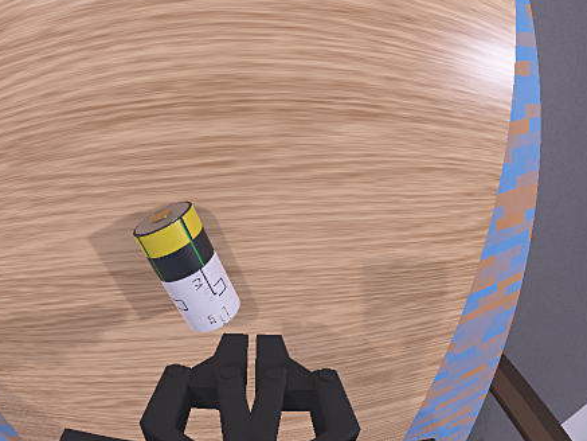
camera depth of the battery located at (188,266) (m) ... 0.12
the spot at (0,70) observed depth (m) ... 0.09
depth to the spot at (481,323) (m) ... 0.22
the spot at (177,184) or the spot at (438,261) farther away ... spot at (438,261)
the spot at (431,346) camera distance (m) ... 0.21
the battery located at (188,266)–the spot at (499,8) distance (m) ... 0.20
